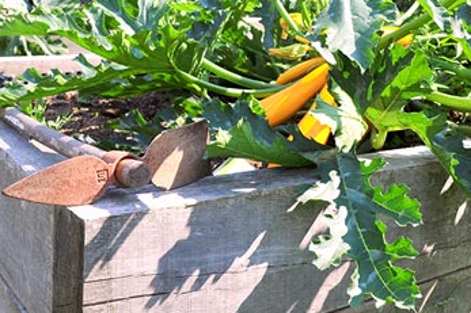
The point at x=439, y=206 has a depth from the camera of 2.1 m.
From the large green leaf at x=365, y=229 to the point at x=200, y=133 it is 0.3 m.
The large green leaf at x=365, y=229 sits 1.8 m from the camera.
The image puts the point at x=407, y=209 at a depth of 1.8 m.
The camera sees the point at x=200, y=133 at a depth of 1.9 m.
